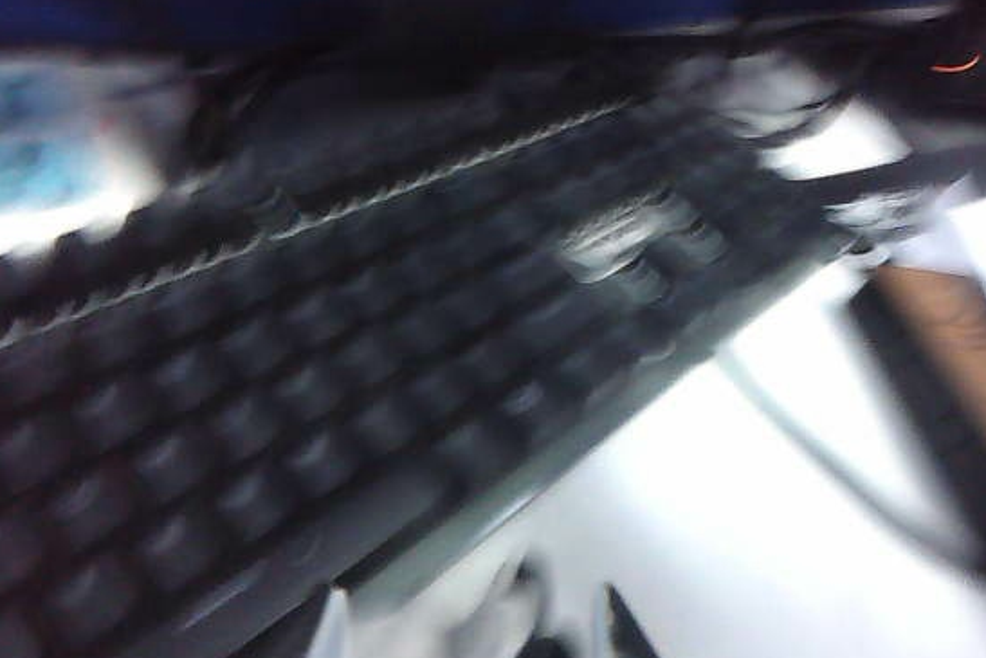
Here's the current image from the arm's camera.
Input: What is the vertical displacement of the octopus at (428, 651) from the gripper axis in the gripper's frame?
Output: 11.6cm down
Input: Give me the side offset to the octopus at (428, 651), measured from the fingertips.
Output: 2.3cm left
